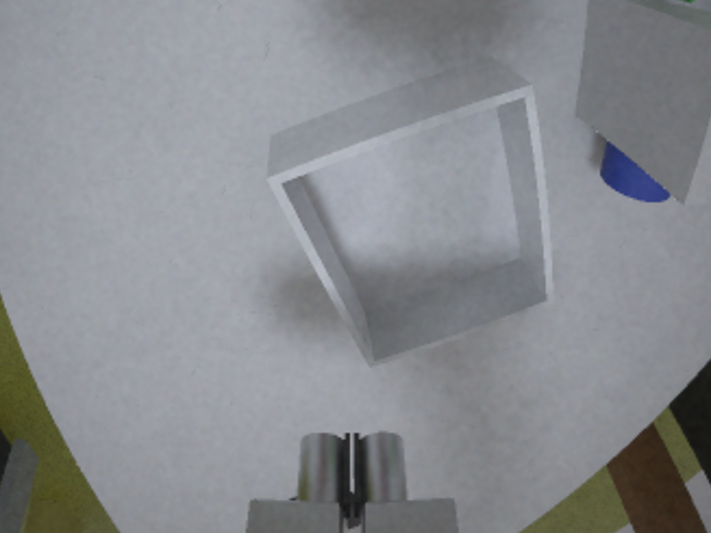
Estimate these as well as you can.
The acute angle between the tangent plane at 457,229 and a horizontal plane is 0 deg.
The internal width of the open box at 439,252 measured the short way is 9.3cm.
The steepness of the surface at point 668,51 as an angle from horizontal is 90 deg.
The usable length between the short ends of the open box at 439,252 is 11.1cm.
